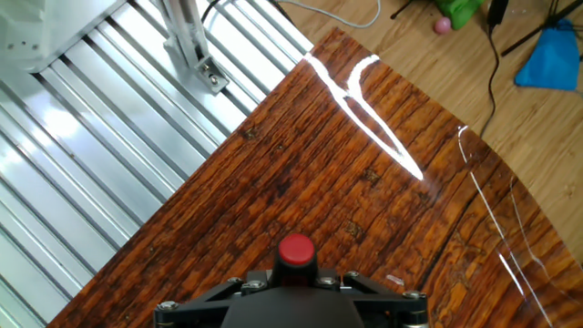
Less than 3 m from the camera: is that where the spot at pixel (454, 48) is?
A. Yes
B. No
A
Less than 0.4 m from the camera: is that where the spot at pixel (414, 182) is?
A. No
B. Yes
A
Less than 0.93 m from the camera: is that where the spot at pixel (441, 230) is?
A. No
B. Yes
B
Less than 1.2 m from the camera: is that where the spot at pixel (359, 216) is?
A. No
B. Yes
B
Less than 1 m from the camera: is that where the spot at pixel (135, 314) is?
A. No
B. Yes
B
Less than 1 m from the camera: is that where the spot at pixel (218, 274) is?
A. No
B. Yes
B
